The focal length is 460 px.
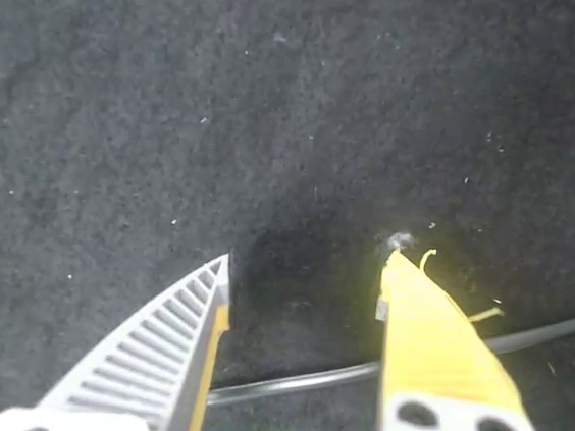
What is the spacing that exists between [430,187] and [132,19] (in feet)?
0.317

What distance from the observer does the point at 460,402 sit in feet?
0.252

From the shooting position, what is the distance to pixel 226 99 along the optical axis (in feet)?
0.431

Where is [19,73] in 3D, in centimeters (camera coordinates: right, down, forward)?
(-7.7, -4.1, 13.2)

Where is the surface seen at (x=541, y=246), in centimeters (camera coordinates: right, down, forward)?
(7.2, 0.9, 13.4)

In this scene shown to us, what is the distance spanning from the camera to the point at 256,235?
13.6 centimetres

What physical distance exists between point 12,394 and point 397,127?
5.74 inches

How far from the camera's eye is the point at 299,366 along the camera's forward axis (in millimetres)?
144

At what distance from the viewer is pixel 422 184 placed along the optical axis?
13.2 cm

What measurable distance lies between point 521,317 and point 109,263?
0.123m

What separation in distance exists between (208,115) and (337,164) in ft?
0.130

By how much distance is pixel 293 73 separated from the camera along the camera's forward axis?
0.425 ft

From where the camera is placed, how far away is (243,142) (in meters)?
0.132

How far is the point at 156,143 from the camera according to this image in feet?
0.441

